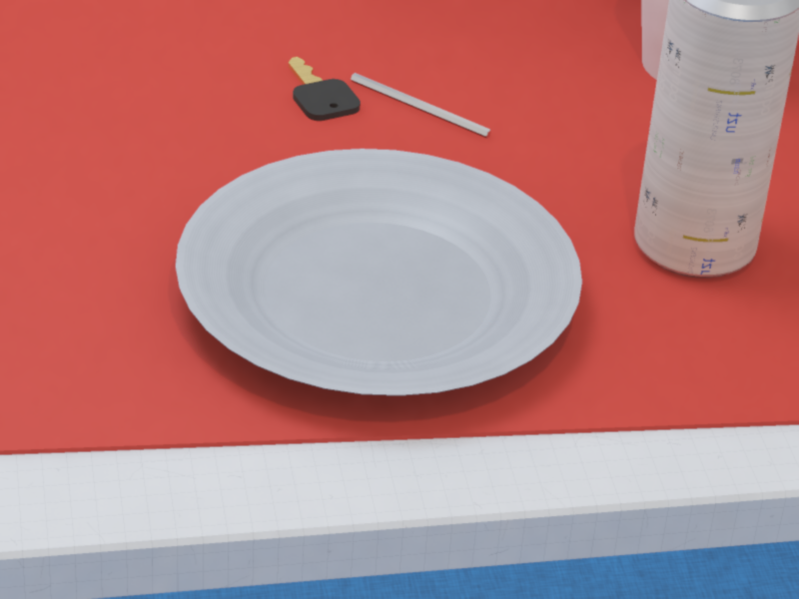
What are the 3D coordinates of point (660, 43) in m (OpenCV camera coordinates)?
(0.123, -0.121, 1.079)

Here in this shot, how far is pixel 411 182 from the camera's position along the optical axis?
3.258 feet

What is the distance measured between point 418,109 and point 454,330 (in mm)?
169

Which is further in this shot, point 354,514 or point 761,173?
point 761,173

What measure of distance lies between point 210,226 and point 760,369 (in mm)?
235

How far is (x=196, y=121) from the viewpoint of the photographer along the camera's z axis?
1044mm

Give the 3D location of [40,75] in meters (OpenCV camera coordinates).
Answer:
(-0.168, -0.105, 1.067)

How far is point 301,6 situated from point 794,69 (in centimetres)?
24.4

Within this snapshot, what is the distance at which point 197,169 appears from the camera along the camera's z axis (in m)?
1.014

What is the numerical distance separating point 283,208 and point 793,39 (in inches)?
8.93

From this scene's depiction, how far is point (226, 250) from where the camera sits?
0.948 m

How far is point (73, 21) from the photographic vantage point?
1106 mm

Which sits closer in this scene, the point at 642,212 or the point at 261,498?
the point at 261,498

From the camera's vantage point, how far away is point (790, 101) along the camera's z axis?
108.7 centimetres

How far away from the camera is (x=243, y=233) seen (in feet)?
3.148

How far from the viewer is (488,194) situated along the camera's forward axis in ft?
3.233

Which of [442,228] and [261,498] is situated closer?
[261,498]

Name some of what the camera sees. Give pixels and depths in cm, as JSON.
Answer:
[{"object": "key", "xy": [322, 94], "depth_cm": 106.1}]
